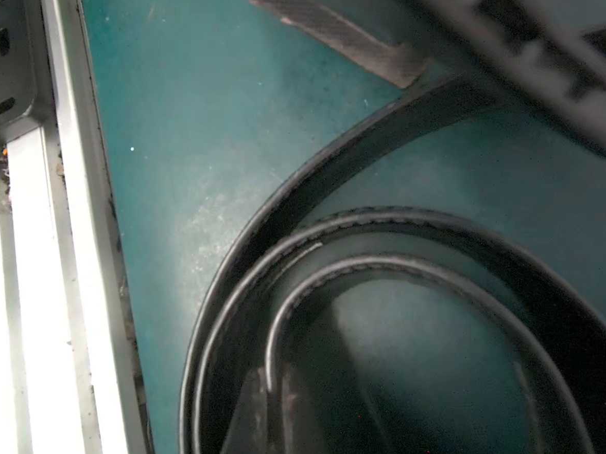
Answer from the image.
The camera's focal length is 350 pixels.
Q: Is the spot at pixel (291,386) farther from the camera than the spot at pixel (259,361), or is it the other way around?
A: spot at pixel (259,361)
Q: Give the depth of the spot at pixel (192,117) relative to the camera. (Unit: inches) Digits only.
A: 5.6
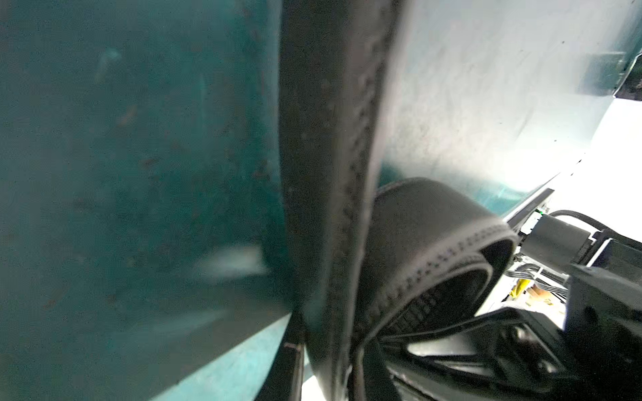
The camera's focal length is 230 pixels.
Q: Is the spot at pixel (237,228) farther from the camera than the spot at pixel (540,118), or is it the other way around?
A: spot at pixel (540,118)
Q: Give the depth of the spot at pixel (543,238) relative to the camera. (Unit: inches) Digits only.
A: 13.0
